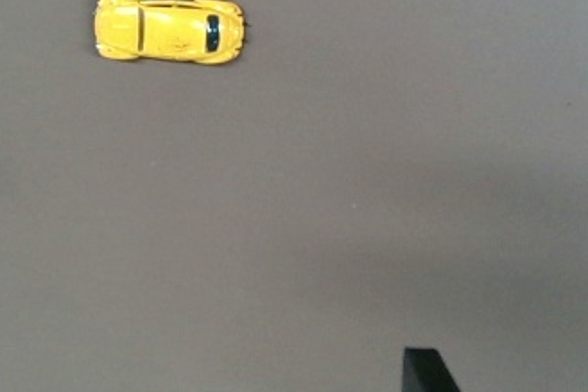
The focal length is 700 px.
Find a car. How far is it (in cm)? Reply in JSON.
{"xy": [171, 27], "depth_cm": 47.6}
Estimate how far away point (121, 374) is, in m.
0.566
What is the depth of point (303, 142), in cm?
52.4
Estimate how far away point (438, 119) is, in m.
0.516
